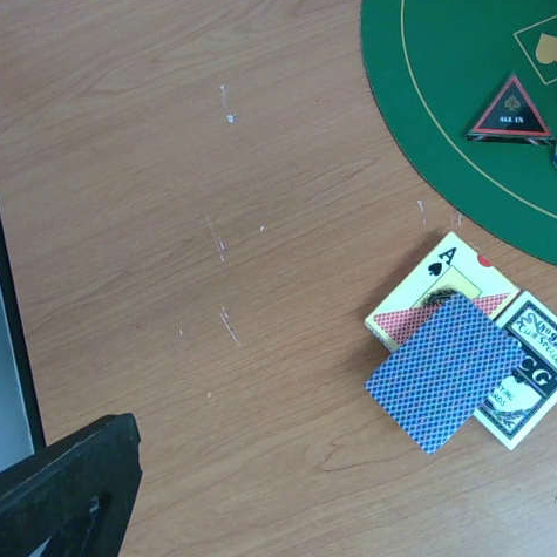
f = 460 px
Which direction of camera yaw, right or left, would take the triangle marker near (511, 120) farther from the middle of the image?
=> Left
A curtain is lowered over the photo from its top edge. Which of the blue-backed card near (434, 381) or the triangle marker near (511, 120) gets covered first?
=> The triangle marker
